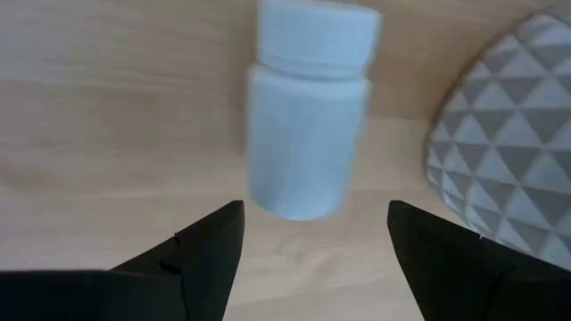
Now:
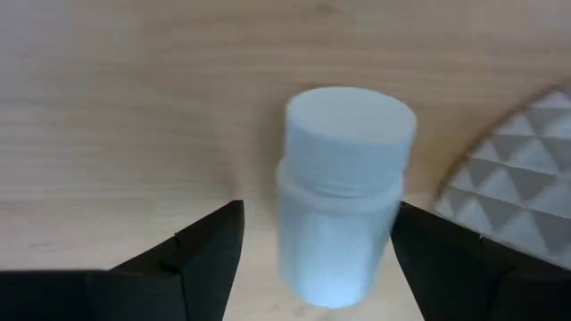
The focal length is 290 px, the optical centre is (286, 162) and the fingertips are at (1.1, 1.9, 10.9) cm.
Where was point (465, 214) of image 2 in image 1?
[461, 132]
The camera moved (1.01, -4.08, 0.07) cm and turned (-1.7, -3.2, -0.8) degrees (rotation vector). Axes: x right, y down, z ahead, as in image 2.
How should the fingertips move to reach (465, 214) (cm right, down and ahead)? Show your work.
In image 1: (461, 132)
Lens distortion: small
With the camera's turn undone = (461, 132) rotated by (1.7, 3.2, 0.8) degrees = (485, 125)
Parallax in y = 125 − 214 = -89 px
Pixels from centre = 125 − 162 = -37 px
Depth = (focal length × move down − pixels from centre × move ahead) ÷ parallax = (290 × (-4.08) − (-37) × 0.07) ÷ (-89) = (-1183.2 − (-2.59)) ÷ (-89) = -1180.61 ÷ (-89) = 13.3 cm
Right of the camera = (x − centre x) × depth ÷ focal length = (465 − 286) × 13.3 ÷ 290 = 8.2 cm
Down from the camera = (y − centre y) × depth ÷ focal length = (214 − 162) × 13.3 ÷ 290 = 2.4 cm
From the fingertips = (right, down, depth) − fingertips = (8.2, 2.4, 13.3) − (1.1, 1.9, 10.9) = (7.1, 0.5, 2.4) cm
Is that point where the fingertips would close? no
